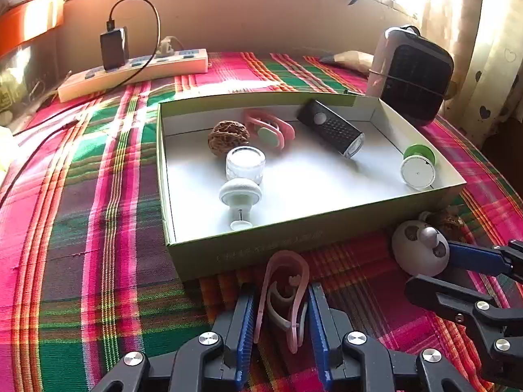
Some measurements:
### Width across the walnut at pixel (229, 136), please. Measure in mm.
31 mm

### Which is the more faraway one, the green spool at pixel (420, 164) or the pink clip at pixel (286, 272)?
The green spool

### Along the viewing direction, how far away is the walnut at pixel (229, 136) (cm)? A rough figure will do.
17 cm

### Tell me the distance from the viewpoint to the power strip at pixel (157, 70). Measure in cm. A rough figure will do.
28 cm

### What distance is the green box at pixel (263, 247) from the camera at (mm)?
125 mm

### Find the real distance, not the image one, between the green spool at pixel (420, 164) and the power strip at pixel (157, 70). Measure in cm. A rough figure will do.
36 cm

